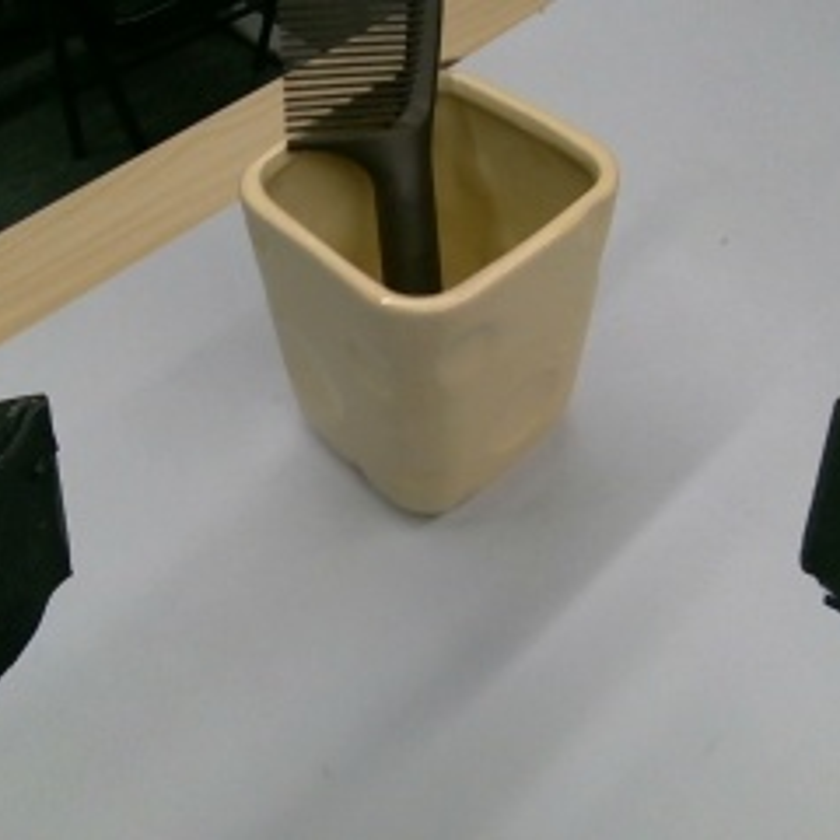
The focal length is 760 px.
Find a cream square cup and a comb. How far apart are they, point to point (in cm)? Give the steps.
Cream square cup: at (435, 376), depth ≈ 19.4 cm
Comb: at (358, 43), depth ≈ 21.6 cm
Offset across the image ≈ 9.8 cm
Depth offset = 21.6 − 19.4 = 2.2 cm
Distance = √(offset across the image² + depth offset²) = √(9.8² + 2.2²) = 10.0 cm
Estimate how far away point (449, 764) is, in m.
0.22
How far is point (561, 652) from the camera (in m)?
0.23
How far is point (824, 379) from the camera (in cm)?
28.6
